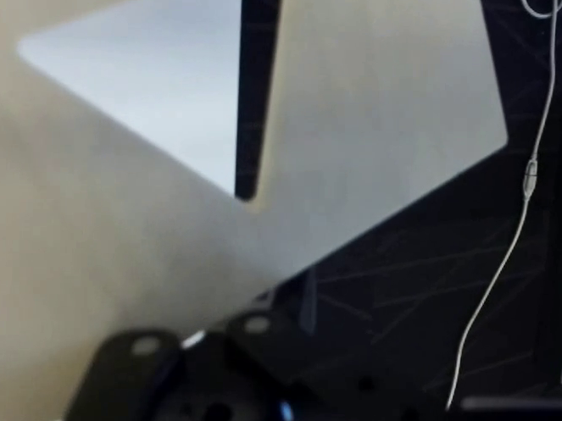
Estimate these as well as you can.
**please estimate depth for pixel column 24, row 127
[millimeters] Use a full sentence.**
From where the picture was taken, pixel column 24, row 127 is about 107mm away.

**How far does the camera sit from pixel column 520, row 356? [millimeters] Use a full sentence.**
The range from the camera to pixel column 520, row 356 is 1450mm.

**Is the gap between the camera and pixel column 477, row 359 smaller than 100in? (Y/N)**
Y

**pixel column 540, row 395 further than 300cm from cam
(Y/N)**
N

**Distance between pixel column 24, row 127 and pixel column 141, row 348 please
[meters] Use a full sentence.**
The distance separating pixel column 24, row 127 and pixel column 141, row 348 is roughly 0.041m.

